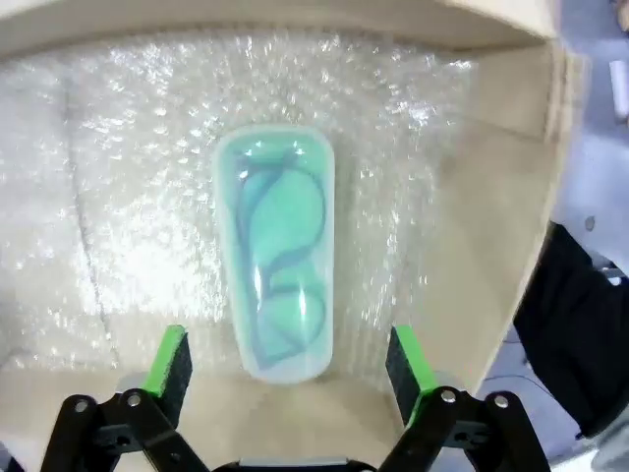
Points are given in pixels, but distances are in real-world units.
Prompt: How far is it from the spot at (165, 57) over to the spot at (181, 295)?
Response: 0.149 m.

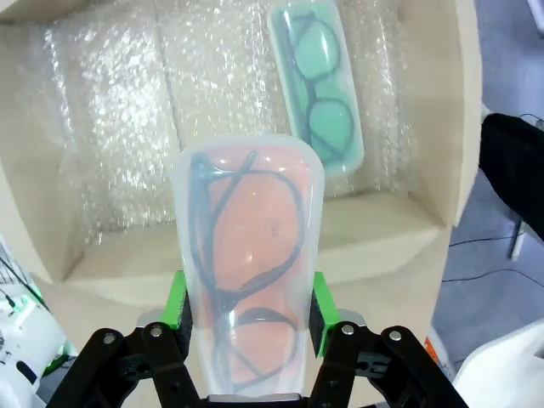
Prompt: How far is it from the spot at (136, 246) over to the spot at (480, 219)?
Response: 1.643 m.

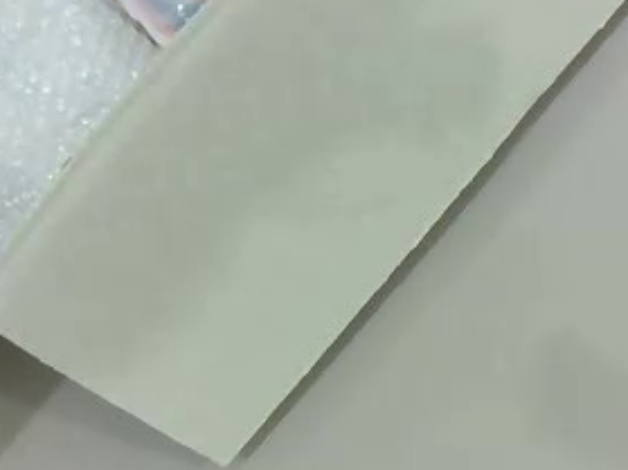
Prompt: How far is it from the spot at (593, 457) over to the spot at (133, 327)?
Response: 0.199 m.

